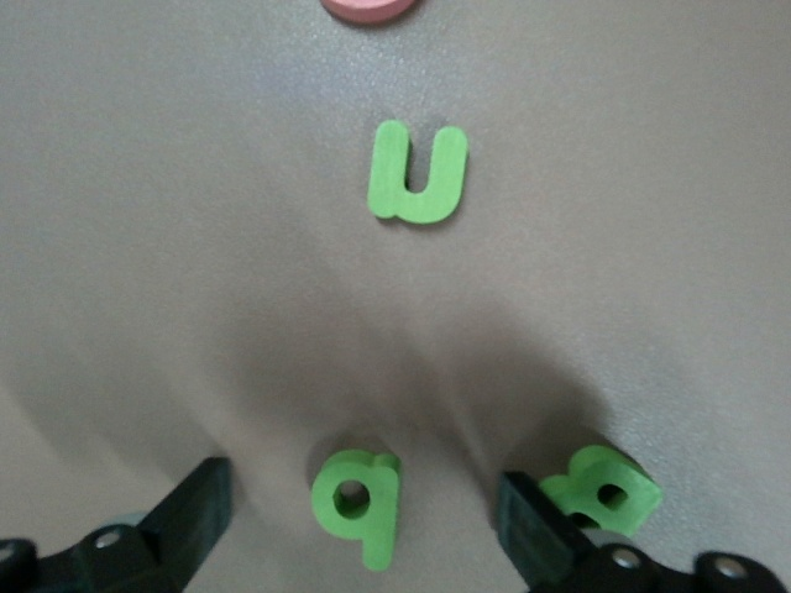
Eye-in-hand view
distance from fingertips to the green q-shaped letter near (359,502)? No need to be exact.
~22 millimeters
